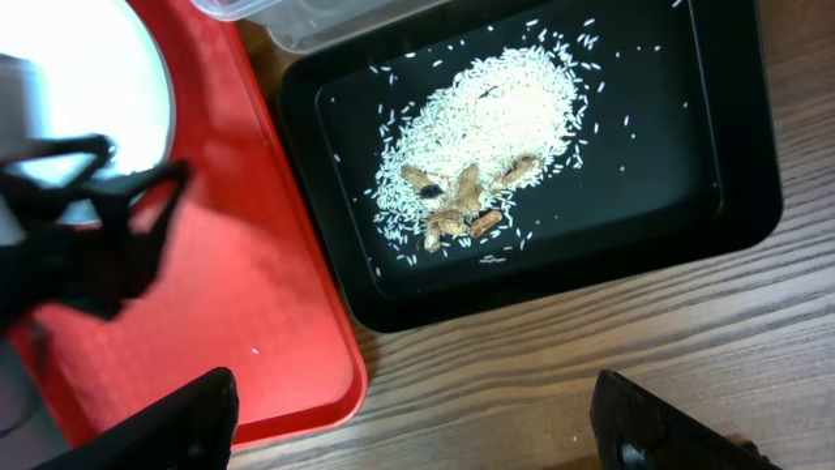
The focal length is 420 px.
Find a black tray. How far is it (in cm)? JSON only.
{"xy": [671, 200], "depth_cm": 28.2}
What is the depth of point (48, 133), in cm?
32.0
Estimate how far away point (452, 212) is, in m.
0.296
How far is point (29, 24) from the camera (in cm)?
30.3
